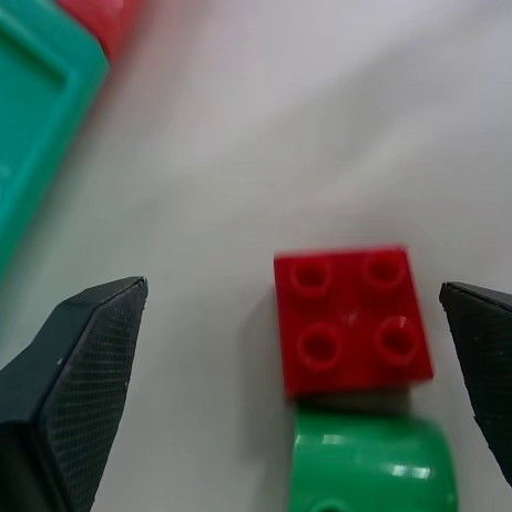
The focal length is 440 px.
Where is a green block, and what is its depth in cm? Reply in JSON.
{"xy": [369, 488], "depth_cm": 8.6}
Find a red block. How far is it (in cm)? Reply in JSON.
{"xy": [352, 317], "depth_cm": 10.2}
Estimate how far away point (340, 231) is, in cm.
12.6
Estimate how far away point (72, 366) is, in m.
0.064
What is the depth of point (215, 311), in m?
0.118
